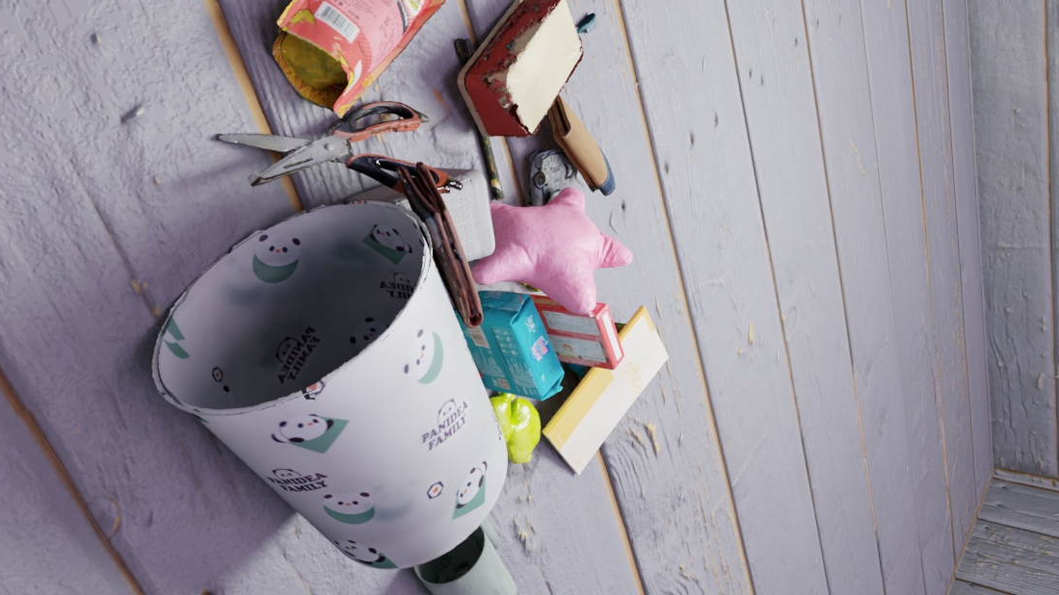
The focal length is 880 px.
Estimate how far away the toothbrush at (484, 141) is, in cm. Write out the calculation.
Edges: (462, 38), (500, 200)
Physical size across the view ≈ 18.4 cm
Apparent size = √((500 - 462)² + (200 - 38)²) = 166 px
Distance = focal length · physical size / apparent size = 880 · 18.4 / 166 = 97.5 cm
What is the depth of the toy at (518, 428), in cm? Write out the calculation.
Edges: (504, 393), (526, 463)
Physical size across the view ≈ 8.8 cm
Apparent size = √((526 - 504)² + (463 - 393)²) = 73 px
Distance = focal length · physical size / apparent size = 880 · 8.8 / 73 = 106.1 cm
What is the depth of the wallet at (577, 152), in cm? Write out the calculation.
Edges: (550, 108), (613, 192)
Physical size across the view ≈ 12.8 cm
Apparent size = √((613 - 550)² + (192 - 108)²) = 105 px
Distance = focal length · physical size / apparent size = 880 · 12.8 / 105 = 107.3 cm
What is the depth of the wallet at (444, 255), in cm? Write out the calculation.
Edges: (412, 168), (479, 325)
Physical size across the view ≈ 14.8 cm
Apparent size = √((479 - 412)² + (325 - 168)²) = 171 px
Distance = focal length · physical size / apparent size = 880 · 14.8 / 171 = 76.2 cm
